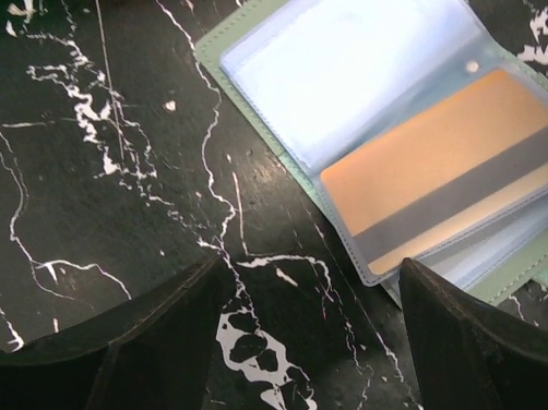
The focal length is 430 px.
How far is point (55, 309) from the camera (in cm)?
18.5
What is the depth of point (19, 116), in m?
0.18
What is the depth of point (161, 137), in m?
0.18
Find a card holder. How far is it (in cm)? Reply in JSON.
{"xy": [441, 154], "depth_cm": 16.3}
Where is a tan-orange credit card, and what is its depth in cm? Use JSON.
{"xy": [488, 145], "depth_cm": 15.8}
